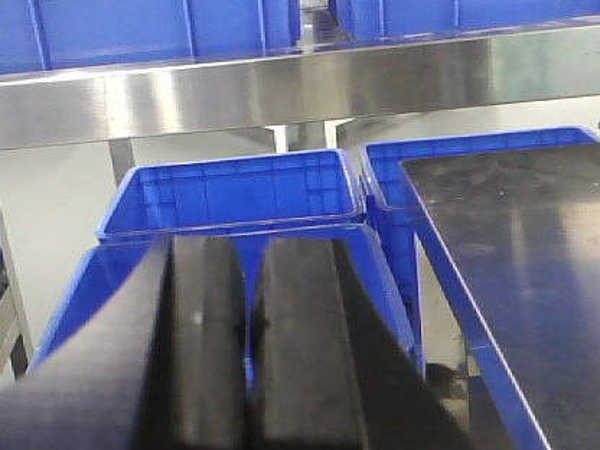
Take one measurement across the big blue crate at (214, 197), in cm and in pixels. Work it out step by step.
Actual size ≈ 44.7 cm
Endpoints: (110, 207), (357, 184)
Size in pixels = sqrt((357 - 110)^2 + (207 - 184)^2) = 248 px
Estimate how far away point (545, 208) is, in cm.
51.0
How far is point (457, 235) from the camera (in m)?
0.48
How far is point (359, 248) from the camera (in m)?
1.05
